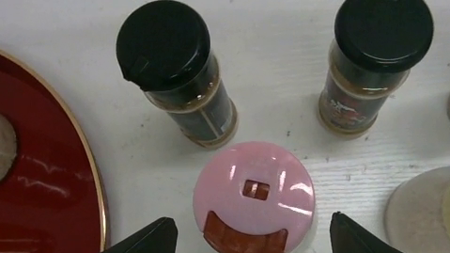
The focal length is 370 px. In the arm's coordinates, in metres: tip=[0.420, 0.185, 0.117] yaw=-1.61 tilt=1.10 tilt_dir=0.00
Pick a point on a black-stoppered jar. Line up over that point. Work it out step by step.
Black-stoppered jar: pixel (382, 24)
Where the gripper would land: (252, 224)
Error right in the image ≈ 0.056 m
Error up in the image ≈ 0.079 m
Image right, in the arm's axes = (cos(yaw), sin(yaw)) = (cos(-1.61), sin(-1.61)) = (-0.039, -0.999)
Image up, in the arm's axes = (-sin(yaw), cos(yaw)) = (0.999, -0.039)
Move = error right * image right + error up * image up = 0.056 * (-0.039, -0.999) + 0.079 * (0.999, -0.039) = (0.077, -0.059) m
Target = tip + move = (0.420, 0.185) + (0.077, -0.059) = (0.497, 0.126) m
Length of the move = sqrt(0.077^2 + (-0.059)^2) = 0.097 m
Already lined up (within 0.02 m)? 0.097 >= 0.02, so no
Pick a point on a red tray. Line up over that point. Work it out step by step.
Red tray: pixel (38, 224)
Where the gripper would land: (252, 224)
Error right in the image ≈ -0.155 m
Error up in the image ≈ 0.012 m
Image right, in the arm's axes = (cos(yaw), sin(yaw)) = (cos(-1.61), sin(-1.61)) = (-0.039, -0.999)
Image up, in the arm's axes = (-sin(yaw), cos(yaw)) = (0.999, -0.039)
Move = error right * image right + error up * image up = -0.155 * (-0.039, -0.999) + 0.012 * (0.999, -0.039) = (0.018, 0.154) m
Target = tip + move = (0.420, 0.185) + (0.018, 0.154) = (0.438, 0.339) m
Length of the move = sqrt(0.018^2 + 0.154^2) = 0.155 m
Already lined up (within 0.02 m)? 0.155 >= 0.02, so no
